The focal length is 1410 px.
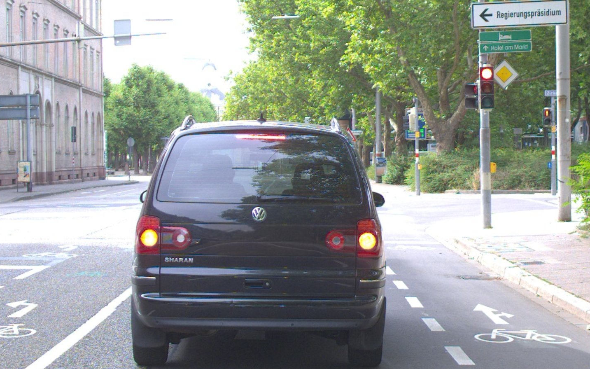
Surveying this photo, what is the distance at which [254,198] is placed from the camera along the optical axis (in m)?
9.16

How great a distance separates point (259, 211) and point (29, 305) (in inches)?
211

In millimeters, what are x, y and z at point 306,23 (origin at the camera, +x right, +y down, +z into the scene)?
(583, -8039, 70699)

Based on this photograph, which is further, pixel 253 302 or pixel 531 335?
pixel 531 335

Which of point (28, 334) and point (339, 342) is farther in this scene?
point (28, 334)

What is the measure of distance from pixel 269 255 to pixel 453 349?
2.66 m

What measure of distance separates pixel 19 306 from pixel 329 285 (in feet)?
18.0

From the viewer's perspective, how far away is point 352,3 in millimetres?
56863

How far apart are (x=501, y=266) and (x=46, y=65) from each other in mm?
53824

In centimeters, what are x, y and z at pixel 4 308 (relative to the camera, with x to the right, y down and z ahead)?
(-278, 118, 1356)

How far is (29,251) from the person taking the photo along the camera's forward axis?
2151cm

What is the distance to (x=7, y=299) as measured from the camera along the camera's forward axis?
47.3 feet

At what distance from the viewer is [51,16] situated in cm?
7337

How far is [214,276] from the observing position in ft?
29.9

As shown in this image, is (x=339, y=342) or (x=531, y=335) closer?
(x=339, y=342)

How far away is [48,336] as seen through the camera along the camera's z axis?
11.5 m

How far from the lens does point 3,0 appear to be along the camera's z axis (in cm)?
6151

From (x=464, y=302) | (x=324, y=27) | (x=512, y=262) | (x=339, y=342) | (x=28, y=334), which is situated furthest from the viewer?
(x=324, y=27)

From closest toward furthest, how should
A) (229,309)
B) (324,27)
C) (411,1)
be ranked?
1. (229,309)
2. (411,1)
3. (324,27)

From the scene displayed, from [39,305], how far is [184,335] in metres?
4.99

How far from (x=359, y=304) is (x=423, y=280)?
8338 millimetres

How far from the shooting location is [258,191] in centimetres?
924

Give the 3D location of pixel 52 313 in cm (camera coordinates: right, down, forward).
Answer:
(-228, 120, 1328)
